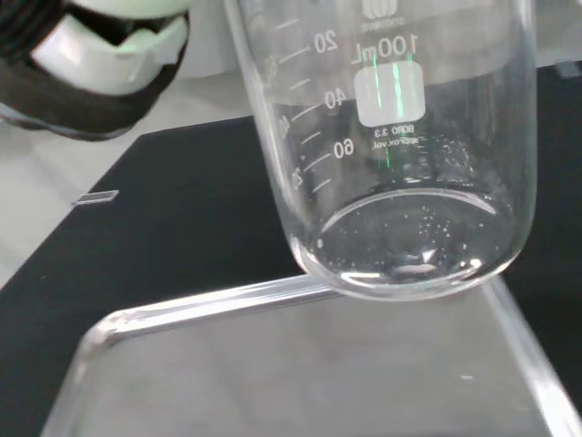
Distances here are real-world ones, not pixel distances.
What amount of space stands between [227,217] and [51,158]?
635 mm

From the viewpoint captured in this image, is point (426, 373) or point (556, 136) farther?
point (556, 136)

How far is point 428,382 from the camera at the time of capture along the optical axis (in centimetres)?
28.5

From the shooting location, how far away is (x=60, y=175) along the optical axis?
1000mm

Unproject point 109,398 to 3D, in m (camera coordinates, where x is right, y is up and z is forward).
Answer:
(-0.108, -0.106, 0.330)

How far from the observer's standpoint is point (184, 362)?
33.9cm

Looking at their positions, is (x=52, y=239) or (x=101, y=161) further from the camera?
(x=101, y=161)

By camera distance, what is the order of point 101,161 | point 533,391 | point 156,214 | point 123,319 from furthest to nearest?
point 101,161
point 156,214
point 123,319
point 533,391

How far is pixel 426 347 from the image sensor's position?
0.999 ft

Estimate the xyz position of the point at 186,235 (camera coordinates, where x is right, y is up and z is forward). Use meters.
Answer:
(-0.090, -0.013, 0.467)

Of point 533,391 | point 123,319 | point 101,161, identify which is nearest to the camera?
point 533,391

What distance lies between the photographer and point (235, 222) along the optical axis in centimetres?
46.5

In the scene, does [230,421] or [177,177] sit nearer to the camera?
[230,421]

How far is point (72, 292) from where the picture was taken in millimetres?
436

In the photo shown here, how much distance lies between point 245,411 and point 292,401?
26 mm

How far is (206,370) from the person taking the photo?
1.082 feet

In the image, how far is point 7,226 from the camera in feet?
3.39

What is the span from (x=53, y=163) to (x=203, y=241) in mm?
650

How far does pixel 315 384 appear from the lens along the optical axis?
0.979 feet

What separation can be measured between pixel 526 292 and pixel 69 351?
0.963ft

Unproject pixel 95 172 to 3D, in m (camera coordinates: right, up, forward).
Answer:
(-0.355, 0.084, 1.001)

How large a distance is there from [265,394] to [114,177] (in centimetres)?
38.3

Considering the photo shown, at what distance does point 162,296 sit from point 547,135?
1.100 feet
